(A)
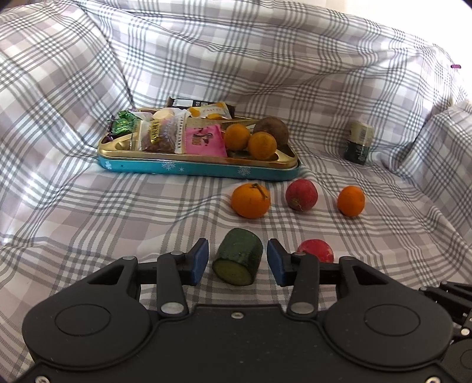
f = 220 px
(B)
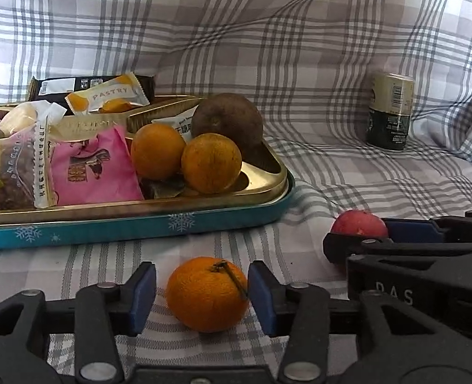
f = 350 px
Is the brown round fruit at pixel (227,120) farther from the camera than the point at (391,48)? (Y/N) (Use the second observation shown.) N.
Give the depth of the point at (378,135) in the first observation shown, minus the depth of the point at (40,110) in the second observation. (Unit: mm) 179 mm.
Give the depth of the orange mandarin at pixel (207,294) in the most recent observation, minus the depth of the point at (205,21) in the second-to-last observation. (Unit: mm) -195 mm.
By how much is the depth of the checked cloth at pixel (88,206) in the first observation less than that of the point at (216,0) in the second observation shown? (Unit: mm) 96 mm.
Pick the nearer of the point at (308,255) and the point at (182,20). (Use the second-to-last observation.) The point at (308,255).
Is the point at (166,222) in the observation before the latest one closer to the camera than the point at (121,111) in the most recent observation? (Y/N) Y.
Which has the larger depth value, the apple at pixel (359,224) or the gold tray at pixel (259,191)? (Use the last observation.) The gold tray.
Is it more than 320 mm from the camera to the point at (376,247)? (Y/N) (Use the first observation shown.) N.
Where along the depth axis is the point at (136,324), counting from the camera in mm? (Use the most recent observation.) 97 mm.
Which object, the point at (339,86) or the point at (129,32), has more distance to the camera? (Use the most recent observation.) The point at (339,86).
